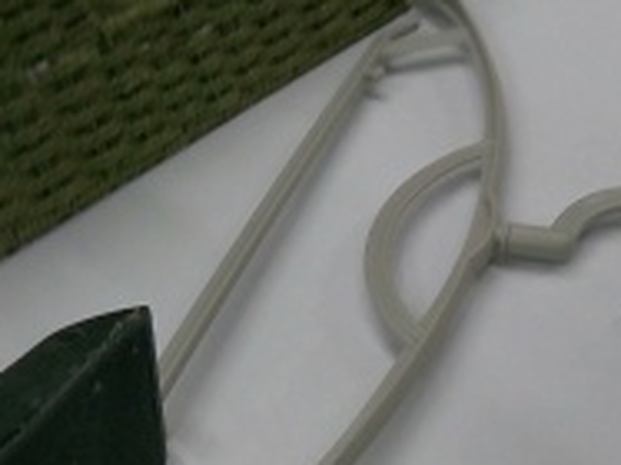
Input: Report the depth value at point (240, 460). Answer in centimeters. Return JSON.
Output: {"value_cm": 24.0}
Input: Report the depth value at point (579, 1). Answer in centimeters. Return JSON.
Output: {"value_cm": 41.7}
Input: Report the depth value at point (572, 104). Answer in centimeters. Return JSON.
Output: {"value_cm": 34.2}
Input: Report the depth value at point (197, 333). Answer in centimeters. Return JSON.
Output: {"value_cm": 28.4}
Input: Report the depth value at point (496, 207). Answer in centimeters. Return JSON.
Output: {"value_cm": 29.3}
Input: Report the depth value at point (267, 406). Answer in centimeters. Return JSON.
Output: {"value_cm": 25.4}
